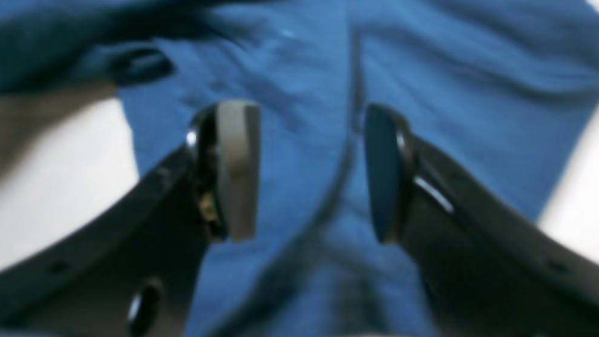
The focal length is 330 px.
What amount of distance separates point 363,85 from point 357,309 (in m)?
0.133

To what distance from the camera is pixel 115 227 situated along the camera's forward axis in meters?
0.066

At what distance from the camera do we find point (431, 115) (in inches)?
7.69

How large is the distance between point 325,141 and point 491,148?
9.6 centimetres

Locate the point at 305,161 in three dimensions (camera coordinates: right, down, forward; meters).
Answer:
(0.004, -0.005, 0.205)

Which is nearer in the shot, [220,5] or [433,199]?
[433,199]

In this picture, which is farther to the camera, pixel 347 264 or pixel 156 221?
pixel 347 264

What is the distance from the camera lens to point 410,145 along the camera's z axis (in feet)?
0.287

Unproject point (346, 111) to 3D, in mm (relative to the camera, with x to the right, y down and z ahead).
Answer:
(30, -36, 204)

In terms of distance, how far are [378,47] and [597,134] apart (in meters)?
0.132

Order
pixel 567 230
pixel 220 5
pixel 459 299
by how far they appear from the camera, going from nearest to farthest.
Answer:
pixel 459 299, pixel 567 230, pixel 220 5

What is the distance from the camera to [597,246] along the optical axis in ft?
0.537

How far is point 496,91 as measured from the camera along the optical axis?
0.618 feet

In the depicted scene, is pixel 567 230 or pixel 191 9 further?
pixel 191 9

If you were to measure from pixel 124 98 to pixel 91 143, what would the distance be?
0.132 feet

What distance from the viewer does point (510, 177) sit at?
0.588 feet

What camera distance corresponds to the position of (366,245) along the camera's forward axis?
19.1 cm

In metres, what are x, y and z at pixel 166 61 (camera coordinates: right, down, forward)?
(-0.099, -0.080, 0.247)

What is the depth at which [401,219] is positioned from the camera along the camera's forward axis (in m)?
0.092

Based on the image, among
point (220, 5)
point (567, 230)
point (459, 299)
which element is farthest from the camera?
point (220, 5)

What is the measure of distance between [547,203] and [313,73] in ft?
0.503

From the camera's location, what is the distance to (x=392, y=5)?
211 mm

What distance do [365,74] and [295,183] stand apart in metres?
0.083
